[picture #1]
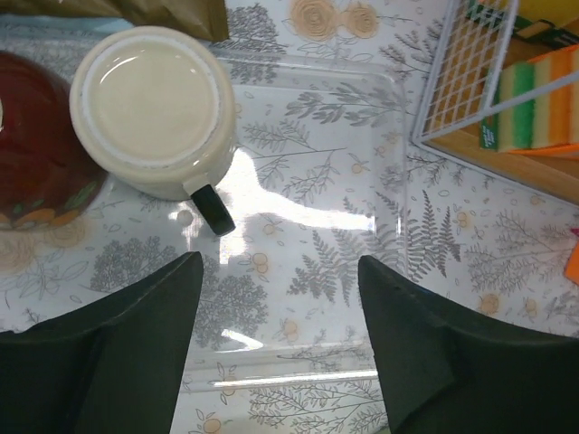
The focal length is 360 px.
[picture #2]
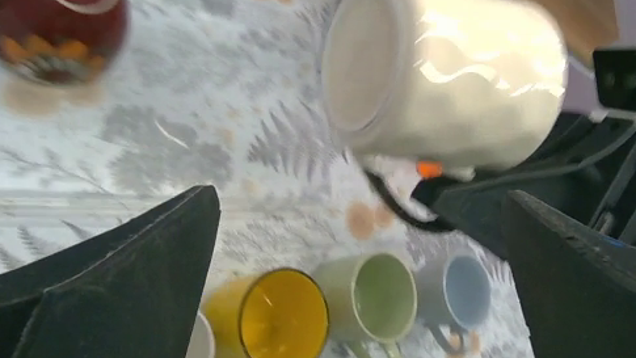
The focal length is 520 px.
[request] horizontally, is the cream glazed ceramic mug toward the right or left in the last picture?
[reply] right
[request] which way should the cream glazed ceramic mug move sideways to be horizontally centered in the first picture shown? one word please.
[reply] right
